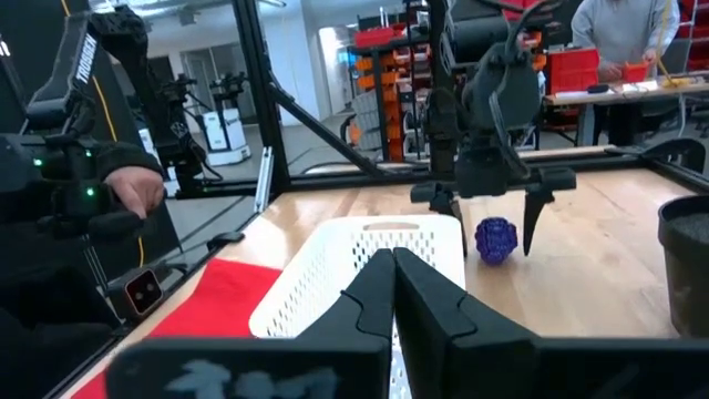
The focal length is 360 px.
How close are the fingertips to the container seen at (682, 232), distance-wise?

27.2 centimeters.

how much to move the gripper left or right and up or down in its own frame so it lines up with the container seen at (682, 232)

Right 22.8 centimeters, then down 5.7 centimeters.

